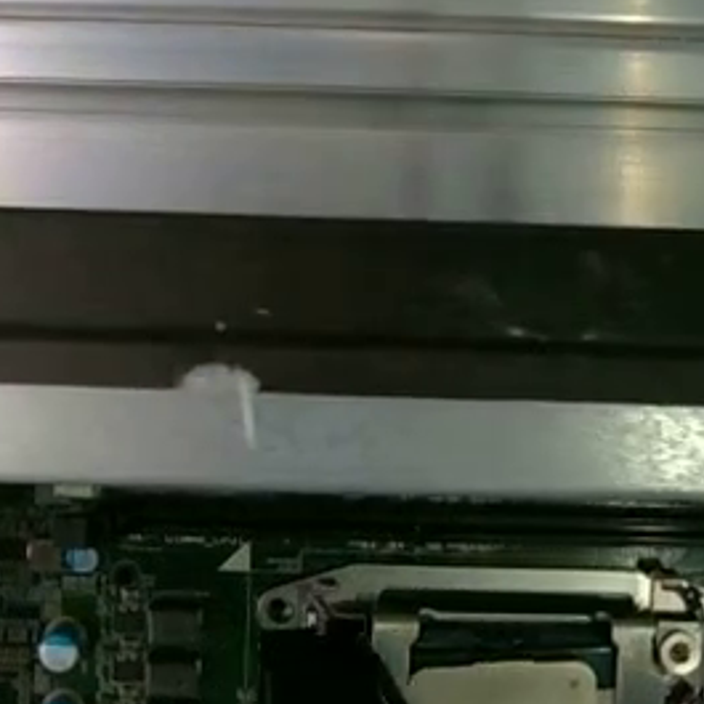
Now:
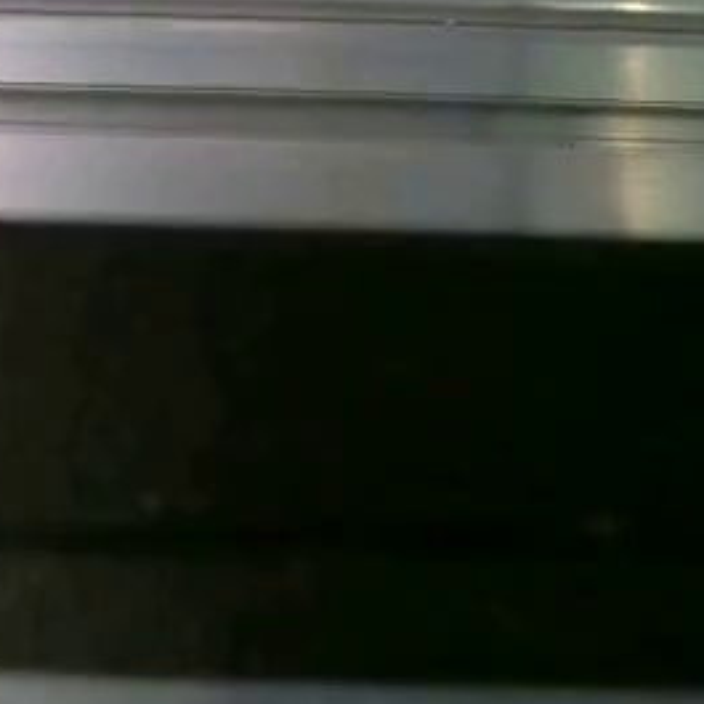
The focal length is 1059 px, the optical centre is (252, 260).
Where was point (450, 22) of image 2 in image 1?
[656, 42]
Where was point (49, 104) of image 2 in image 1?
[316, 110]
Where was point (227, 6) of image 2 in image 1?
[468, 27]
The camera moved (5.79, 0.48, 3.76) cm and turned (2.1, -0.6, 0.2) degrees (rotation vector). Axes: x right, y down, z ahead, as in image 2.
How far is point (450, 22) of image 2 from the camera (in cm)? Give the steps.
Match in image 1: (656, 42)
Lens distortion: small
Corrected for the turn = (656, 42) rotated by (-2.1, 0.6, -0.2) degrees = (665, 80)
Parallax in x = 665 - 450 = 215 px
Pixels from centre = 665 - 252 = 413 px
Depth = (focal length * move right - pixels from centre * move ahead) / parallax = (1059 * 5.79 - 413 * 3.76) / 215 = (6131.61 - 1552.88) / 215 = 4578.73 / 215 = 21.3 cm
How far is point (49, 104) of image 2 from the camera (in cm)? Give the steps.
Match in image 1: (316, 110)
Lens distortion: small
Corrected for the turn = (316, 110) rotated by (-2.1, 0.6, -0.2) degrees = (326, 149)
Parallax in x = 326 - 49 = 277 px
Pixels from centre = 326 - 252 = 74 px
Depth = (focal length * move right - pixels from centre * move ahead) / parallax = (1059 * 5.79 - 74 * 3.76) / 277 = (6131.61 - 278.24) / 277 = 5853.37 / 277 = 21.1 cm
